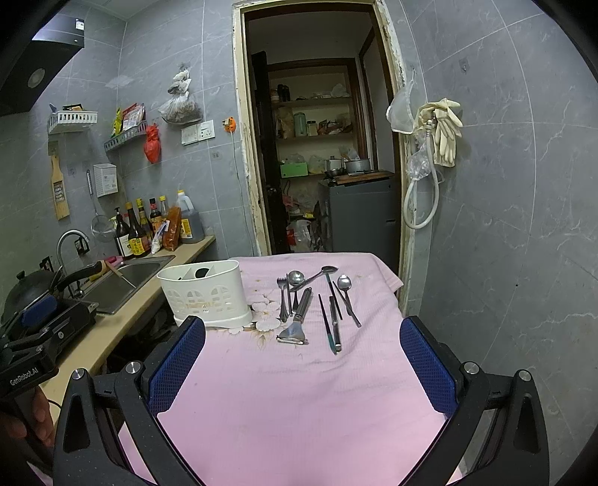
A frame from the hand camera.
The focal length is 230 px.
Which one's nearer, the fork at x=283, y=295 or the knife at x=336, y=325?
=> That's the knife.
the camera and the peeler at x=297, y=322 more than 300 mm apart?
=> Yes.
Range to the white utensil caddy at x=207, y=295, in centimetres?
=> Looks like 40 cm.
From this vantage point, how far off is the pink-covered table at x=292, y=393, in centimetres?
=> Roughly 29 cm from the viewpoint.
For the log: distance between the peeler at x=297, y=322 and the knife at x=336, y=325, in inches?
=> They're about 3 in apart.
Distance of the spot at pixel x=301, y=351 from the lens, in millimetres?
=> 369 mm, roughly.
